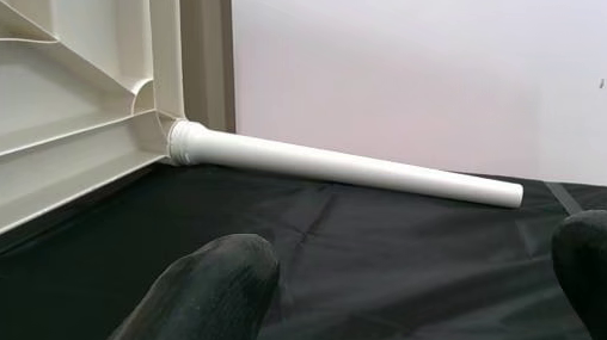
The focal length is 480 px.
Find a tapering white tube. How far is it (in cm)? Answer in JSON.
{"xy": [195, 146], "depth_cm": 53.5}
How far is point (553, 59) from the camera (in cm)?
68.8
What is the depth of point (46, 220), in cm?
39.1
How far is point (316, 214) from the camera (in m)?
0.466
